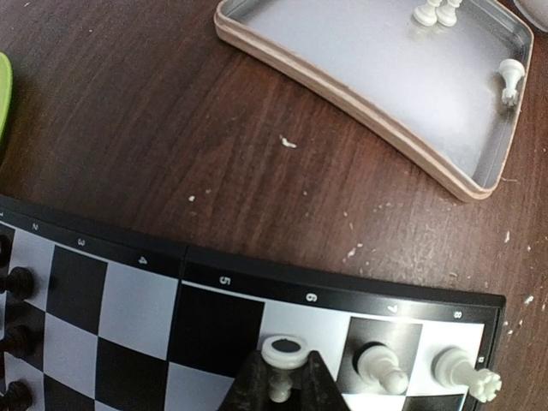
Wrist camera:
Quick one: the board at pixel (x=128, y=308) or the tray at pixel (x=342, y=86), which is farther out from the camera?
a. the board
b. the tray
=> b
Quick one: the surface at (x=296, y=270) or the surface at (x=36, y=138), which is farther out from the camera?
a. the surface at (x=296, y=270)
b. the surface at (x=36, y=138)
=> b
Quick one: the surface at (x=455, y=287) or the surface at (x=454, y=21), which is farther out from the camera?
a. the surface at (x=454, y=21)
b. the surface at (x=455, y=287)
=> a
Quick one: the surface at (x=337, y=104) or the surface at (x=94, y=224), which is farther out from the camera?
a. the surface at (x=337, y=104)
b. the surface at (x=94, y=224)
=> a
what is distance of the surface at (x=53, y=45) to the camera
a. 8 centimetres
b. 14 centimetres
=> b
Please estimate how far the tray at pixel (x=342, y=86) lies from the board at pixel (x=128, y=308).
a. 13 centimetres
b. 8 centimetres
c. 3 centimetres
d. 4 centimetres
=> a
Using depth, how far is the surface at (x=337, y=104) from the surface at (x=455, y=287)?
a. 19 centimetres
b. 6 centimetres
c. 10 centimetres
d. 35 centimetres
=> c
